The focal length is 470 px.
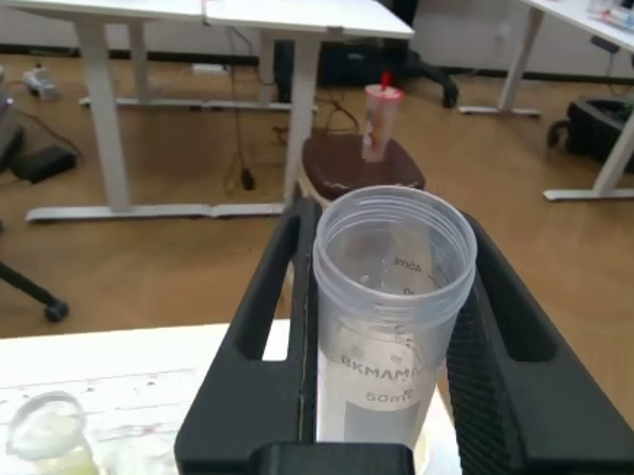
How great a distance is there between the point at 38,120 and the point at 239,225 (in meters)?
1.160

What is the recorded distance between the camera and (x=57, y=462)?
24.6 centimetres

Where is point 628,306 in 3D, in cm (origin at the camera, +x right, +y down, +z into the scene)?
(108.4, 24.0, 157.7)

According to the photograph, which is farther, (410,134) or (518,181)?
(410,134)

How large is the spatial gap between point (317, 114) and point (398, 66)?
0.718 metres

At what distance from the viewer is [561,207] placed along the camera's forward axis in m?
2.039

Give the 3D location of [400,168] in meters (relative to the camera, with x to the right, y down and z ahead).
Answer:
(0.214, -0.177, 1.200)

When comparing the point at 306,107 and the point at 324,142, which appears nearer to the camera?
the point at 324,142

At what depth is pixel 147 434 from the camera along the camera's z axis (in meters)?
0.340

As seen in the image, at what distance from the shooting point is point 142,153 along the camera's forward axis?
2034 millimetres

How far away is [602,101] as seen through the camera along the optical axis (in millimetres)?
2498

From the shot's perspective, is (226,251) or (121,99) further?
(121,99)

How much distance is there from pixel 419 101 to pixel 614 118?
1.046 metres

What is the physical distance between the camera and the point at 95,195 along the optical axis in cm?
175.9

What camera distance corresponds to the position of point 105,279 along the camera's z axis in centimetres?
144.1

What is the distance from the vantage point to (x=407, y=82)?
302.7cm

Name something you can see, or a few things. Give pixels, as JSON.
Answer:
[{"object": "clear plastic tube", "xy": [391, 308]}]

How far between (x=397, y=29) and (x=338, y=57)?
151.4 cm
